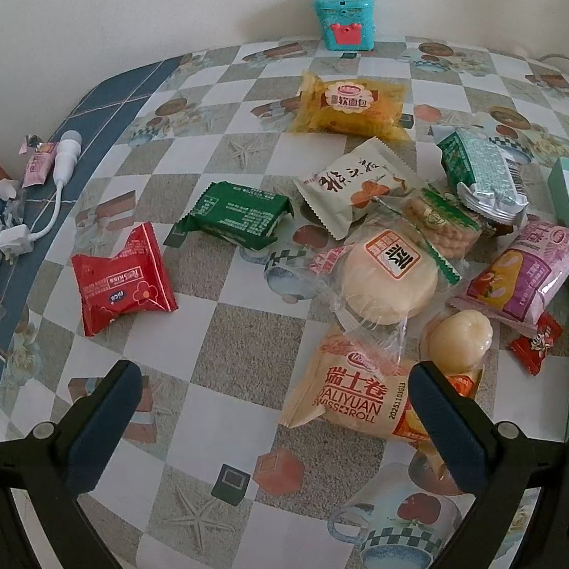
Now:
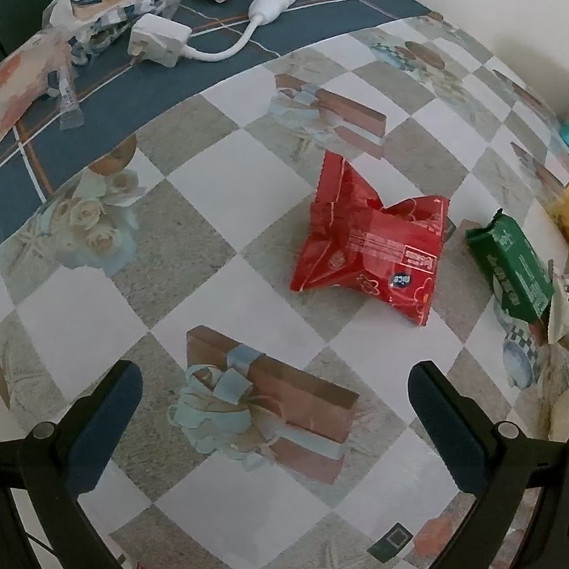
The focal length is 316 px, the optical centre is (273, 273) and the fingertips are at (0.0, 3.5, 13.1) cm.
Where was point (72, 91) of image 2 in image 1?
out of view
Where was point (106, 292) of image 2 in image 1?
[37, 387]
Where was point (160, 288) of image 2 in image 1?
[53, 371]
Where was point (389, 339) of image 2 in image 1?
[156, 331]
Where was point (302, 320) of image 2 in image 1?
[108, 349]
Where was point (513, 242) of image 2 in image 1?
[217, 201]
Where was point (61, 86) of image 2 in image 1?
out of view
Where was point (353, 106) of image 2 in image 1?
[114, 202]
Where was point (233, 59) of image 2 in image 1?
[56, 222]
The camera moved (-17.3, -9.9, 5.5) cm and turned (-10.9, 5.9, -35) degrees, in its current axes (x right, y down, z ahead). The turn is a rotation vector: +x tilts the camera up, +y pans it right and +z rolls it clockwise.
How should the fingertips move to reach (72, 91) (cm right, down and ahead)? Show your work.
Same point in image 1: out of view, so can't triangulate
Estimated depth ≈ 17.6 cm
Right of the camera ≈ -15.5 cm
Down from the camera ≈ -14.0 cm
Offset = (right, down, depth) − fingertips = (-15.5, -14.0, 17.6) − (0.0, 3.5, 13.1) = (-15.5, -17.5, 4.5) cm
Between the fingers? no
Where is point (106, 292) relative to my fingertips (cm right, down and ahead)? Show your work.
Same point in image 1: (37, 387)
Lens distortion: too large to triangulate
Estimated depth ≈ 15.4 cm
Right of the camera ≈ -9.0 cm
Down from the camera ≈ 1.1 cm
Offset = (right, down, depth) − fingertips = (-9.0, 1.1, 15.4) − (0.0, 3.5, 13.1) = (-9.0, -2.4, 2.3) cm
Between the fingers? no
